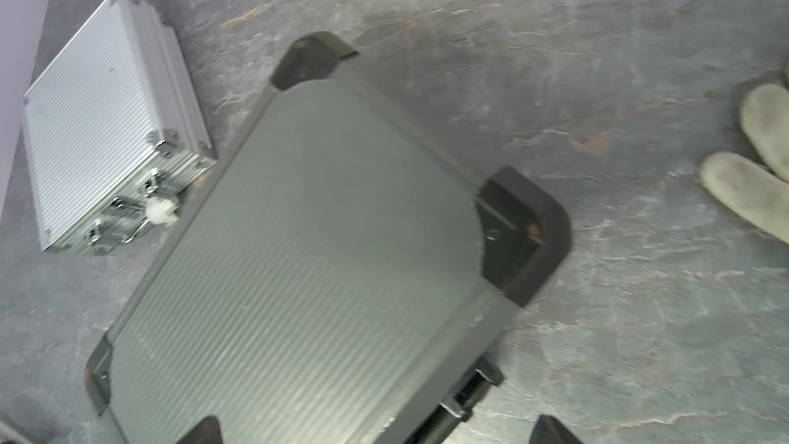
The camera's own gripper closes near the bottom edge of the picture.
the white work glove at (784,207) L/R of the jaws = right
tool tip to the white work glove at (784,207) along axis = 12.6 cm
